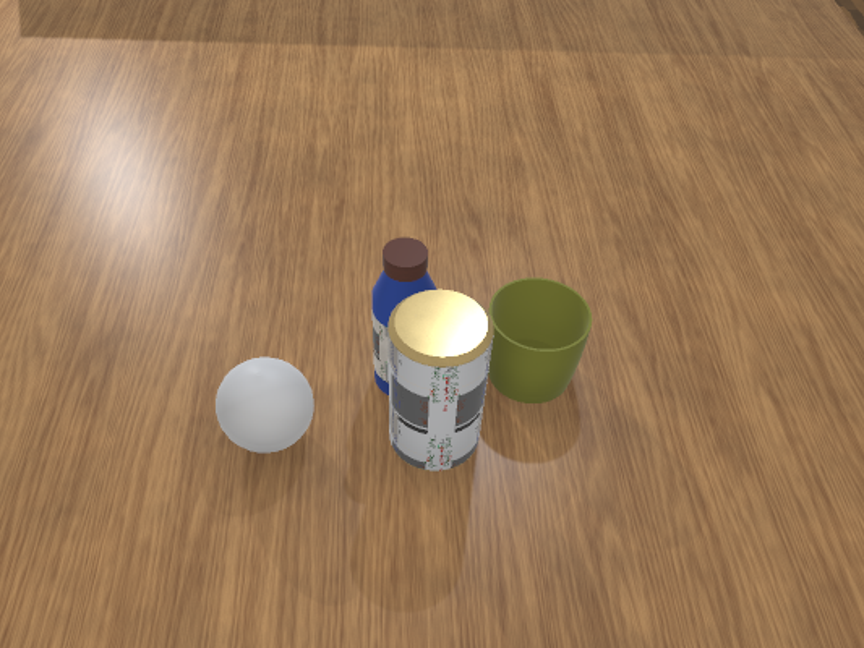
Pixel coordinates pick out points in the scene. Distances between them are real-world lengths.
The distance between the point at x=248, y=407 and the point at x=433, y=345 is 0.135m.
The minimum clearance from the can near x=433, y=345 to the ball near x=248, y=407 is 0.053m.
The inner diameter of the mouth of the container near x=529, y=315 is 0.072m.
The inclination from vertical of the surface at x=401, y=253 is 90°.
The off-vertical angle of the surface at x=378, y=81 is 90°.
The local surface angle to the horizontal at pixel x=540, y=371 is 87°.
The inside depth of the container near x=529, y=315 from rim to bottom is 0.062m.
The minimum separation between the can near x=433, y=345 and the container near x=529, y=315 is 0.030m.
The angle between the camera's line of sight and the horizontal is 46°.
